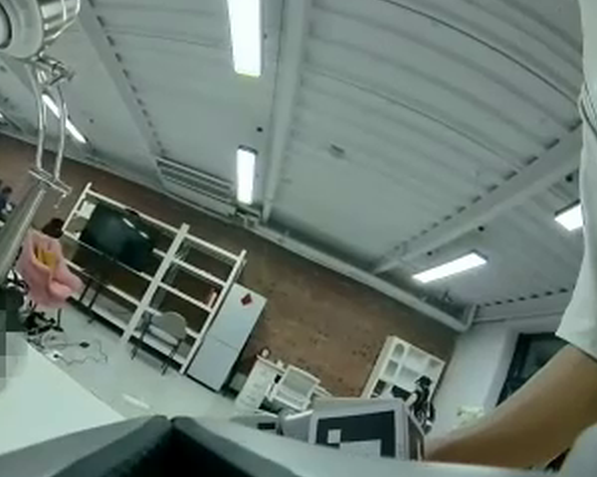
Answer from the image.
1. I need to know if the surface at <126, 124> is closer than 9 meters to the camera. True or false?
true
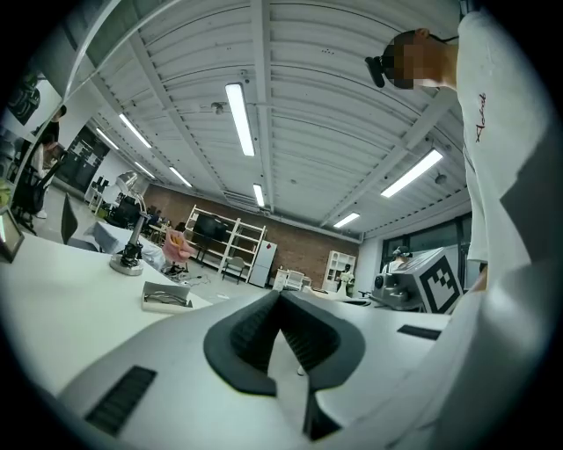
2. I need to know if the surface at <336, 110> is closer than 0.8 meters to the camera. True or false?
false
